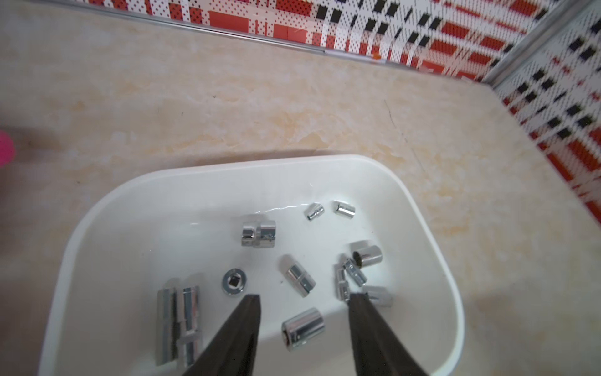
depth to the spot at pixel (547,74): 50.3 cm.
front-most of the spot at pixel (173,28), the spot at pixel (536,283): The spot at pixel (536,283).
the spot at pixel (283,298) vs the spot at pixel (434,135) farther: The spot at pixel (434,135).
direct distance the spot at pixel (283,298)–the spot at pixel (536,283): 34.2 cm.
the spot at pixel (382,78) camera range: 42.3 cm.
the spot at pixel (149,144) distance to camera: 22.6 cm.
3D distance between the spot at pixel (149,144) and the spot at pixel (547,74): 82.3 cm.
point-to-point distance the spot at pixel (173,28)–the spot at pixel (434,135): 46.4 cm.
